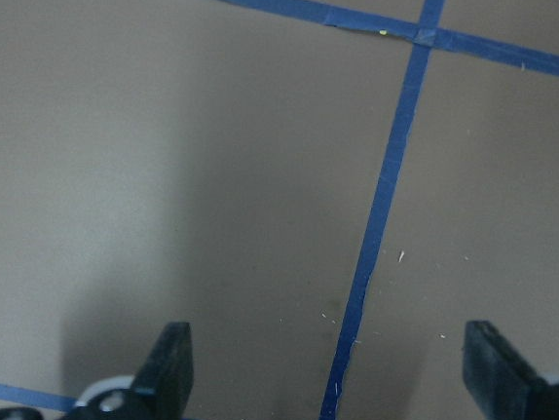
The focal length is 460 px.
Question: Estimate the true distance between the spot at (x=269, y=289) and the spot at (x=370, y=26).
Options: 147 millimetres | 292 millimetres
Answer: 147 millimetres

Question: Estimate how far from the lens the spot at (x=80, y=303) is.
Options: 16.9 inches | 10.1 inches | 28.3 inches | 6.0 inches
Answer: 10.1 inches

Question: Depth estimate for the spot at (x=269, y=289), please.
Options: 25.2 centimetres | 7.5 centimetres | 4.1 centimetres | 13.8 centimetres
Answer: 25.2 centimetres

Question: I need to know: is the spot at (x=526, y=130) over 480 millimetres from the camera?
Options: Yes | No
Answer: No

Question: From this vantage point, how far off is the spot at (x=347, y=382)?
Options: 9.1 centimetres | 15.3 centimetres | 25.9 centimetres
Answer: 25.9 centimetres

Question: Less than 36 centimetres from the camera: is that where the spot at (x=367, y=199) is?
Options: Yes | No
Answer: Yes

